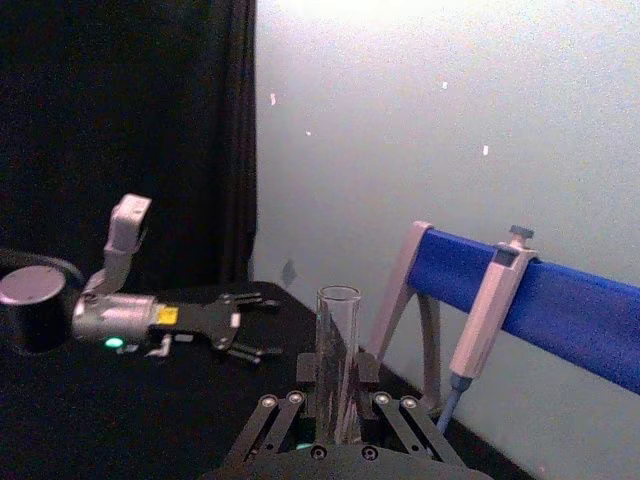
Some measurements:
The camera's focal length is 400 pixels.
The range from the camera to the test tube at [339, 350] is 143 millimetres.
Relative to the camera, the spot at pixel [334, 181] sits at a depth of 767 millimetres.
In camera coordinates, the spot at pixel [539, 413] has a depth of 444 millimetres.
Along the camera's viewing axis, the spot at pixel [482, 143] is 493 millimetres out.
The actual distance between the spot at pixel [180, 217] and the test tube at [339, 350] is close to 960 millimetres.
The camera sees the spot at pixel [586, 220] at a depth of 397 millimetres.
